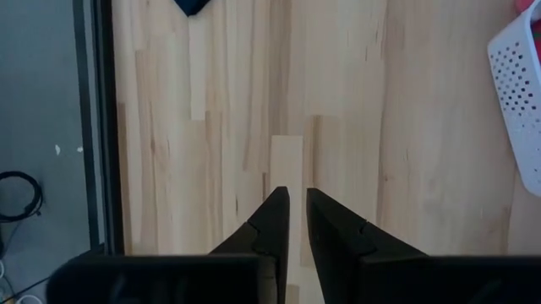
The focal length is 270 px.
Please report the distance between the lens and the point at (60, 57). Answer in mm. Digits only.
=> 1447
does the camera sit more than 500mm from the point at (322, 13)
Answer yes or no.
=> No.
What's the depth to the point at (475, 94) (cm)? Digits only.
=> 29.6
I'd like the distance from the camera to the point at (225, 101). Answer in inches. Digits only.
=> 14.7
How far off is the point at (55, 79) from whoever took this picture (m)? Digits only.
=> 1.469
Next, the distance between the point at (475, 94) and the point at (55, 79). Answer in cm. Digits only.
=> 185.8
